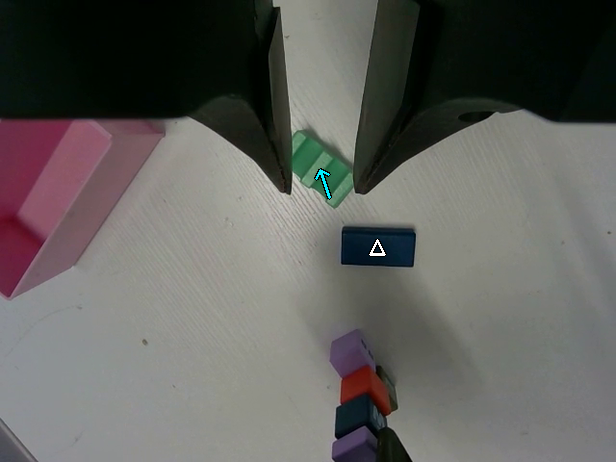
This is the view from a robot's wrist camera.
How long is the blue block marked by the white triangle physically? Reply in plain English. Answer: My estimate is 5.9 centimetres.
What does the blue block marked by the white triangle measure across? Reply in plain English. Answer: About 3.1 centimetres.
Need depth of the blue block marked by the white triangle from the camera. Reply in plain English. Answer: It's about 30.9 centimetres away.
